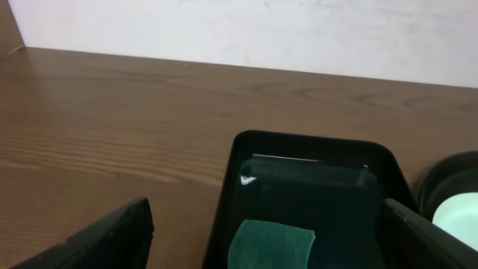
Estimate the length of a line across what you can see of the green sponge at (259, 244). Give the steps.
Actual span ≈ 6.8 cm
Endpoints: (231, 244), (312, 244)
Apparent span = 312 - 231 = 81 px
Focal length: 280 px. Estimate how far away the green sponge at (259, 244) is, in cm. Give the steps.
Distance = focal length × actual span / apparent span = 280 × 6.8 / 81 = 23.5 cm
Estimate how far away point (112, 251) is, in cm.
7.2
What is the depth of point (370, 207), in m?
0.31
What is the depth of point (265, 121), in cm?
44.3
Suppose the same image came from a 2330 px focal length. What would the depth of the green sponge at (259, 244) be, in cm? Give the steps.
Distance = focal length × actual span / apparent span = 2330 × 6.8 / 81 = 195.6 cm
